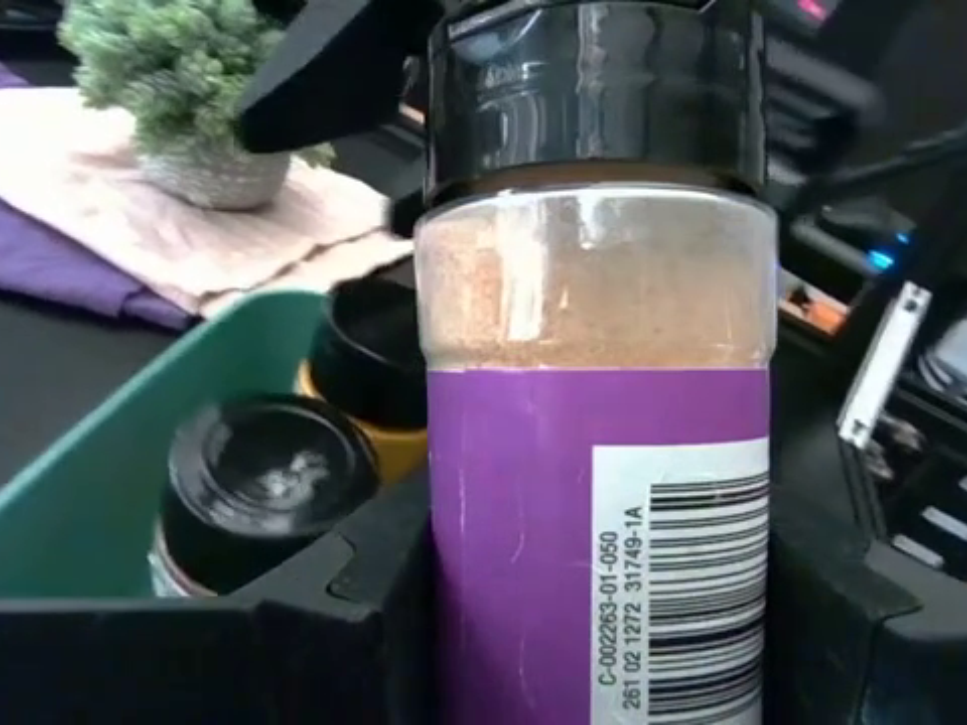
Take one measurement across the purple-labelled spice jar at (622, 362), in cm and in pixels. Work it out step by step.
Actual size: about 3.9 cm
Endpoints: (428, 362), (768, 362)
Apparent size = 768 - 428 = 340 px
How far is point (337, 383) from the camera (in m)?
0.182
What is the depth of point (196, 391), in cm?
20.5
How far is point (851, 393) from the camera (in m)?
0.558
